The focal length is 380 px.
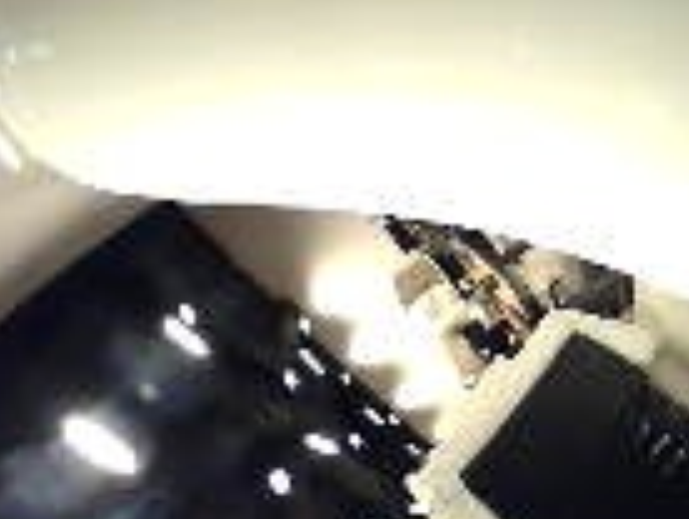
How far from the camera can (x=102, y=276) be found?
3653 mm

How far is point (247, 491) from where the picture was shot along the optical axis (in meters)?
3.34

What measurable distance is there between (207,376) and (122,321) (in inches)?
43.40

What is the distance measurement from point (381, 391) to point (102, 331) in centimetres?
500.4

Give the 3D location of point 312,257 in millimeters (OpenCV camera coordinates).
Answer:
(-505, -44, 5888)

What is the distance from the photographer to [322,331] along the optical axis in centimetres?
651.5

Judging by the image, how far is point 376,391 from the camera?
6.82m

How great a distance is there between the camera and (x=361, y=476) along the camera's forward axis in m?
4.92

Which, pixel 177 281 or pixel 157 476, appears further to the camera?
pixel 177 281

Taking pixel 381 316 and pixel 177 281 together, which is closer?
pixel 177 281

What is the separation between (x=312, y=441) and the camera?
182.62 inches

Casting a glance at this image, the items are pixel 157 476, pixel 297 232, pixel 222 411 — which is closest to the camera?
pixel 157 476

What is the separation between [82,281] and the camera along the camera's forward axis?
11.141ft

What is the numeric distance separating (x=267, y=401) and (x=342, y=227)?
8.826ft

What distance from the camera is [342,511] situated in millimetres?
4133

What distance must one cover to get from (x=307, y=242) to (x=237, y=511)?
3782mm

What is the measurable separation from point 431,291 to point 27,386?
5184 mm

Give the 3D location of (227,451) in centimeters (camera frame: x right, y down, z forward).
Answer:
(-123.2, 194.3, 352.2)

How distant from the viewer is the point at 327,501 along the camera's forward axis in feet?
13.38

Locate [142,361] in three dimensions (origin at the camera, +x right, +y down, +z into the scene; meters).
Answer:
(-2.009, 0.970, 3.424)

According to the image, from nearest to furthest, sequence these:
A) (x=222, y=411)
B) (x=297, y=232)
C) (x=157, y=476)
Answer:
(x=157, y=476)
(x=222, y=411)
(x=297, y=232)

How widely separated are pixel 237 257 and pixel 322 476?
3.45 m

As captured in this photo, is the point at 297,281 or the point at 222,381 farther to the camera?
the point at 297,281
